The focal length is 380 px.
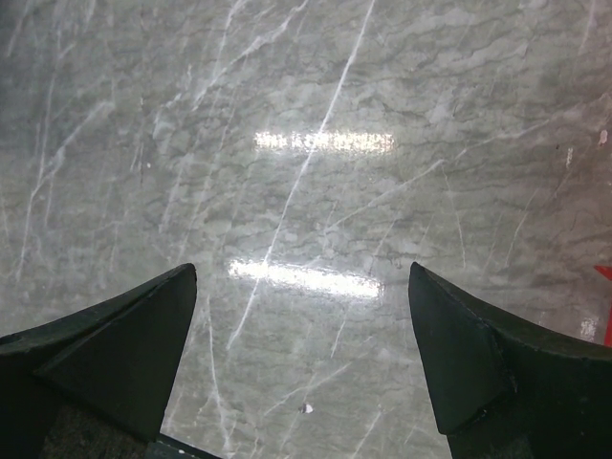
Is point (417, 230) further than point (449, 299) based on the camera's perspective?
Yes

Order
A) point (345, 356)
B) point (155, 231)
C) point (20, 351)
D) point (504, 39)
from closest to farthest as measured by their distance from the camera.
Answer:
point (20, 351), point (504, 39), point (345, 356), point (155, 231)

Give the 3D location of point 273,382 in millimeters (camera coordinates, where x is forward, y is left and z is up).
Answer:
(300, 32, -124)

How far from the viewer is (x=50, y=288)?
1.328 feet

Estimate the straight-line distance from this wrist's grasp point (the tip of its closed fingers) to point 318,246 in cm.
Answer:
12.5

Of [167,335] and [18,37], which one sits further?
[18,37]

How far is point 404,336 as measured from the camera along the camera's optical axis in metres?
0.254

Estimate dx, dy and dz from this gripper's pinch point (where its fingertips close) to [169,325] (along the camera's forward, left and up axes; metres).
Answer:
(-0.027, 0.041, -0.013)

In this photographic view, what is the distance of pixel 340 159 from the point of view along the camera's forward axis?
261 millimetres

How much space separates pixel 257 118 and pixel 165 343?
0.668 ft

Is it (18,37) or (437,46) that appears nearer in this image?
(437,46)

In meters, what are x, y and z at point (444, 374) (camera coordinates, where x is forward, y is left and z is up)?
(0.107, -0.037, -0.042)

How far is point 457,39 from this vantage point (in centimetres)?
22.5

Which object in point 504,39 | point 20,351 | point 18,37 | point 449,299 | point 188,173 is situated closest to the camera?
point 20,351

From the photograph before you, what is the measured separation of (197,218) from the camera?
315 mm

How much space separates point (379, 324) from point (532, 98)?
0.168 m

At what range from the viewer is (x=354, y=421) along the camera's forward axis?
0.275m

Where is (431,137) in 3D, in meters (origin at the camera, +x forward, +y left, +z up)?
(0.236, -0.074, 0.057)

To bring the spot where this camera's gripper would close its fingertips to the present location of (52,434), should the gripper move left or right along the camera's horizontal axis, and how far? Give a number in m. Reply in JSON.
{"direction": "left", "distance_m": 0.044}

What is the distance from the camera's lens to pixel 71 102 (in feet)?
1.194

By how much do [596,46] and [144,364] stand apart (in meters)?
0.258

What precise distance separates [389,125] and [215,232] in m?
0.161

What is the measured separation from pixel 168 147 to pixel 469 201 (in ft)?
0.799

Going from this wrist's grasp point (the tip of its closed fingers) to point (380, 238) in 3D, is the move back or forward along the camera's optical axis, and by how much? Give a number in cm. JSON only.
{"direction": "forward", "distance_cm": 10.6}

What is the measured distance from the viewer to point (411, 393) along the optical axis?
25.6 centimetres

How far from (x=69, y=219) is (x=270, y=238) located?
236 mm

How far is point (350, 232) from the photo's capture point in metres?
0.263
